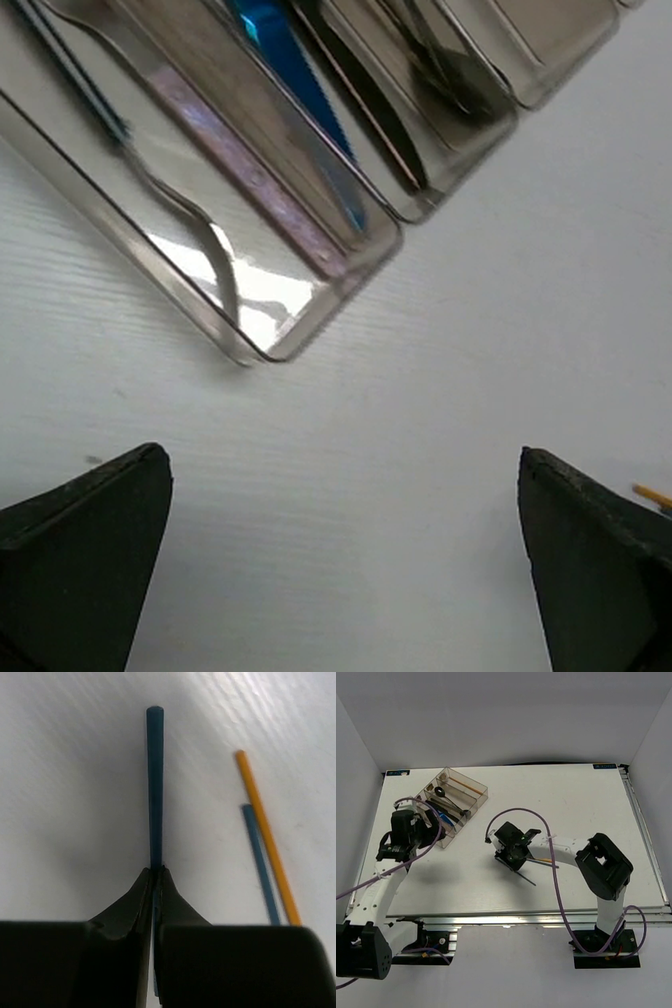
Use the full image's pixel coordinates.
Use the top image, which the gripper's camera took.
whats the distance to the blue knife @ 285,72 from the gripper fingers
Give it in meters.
~0.217 meters.
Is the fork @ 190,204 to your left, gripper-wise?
Yes.
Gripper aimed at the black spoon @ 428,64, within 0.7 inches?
No.
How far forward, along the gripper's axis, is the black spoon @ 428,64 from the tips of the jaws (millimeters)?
~247 millimeters.
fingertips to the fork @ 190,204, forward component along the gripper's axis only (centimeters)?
~15.4 centimeters.
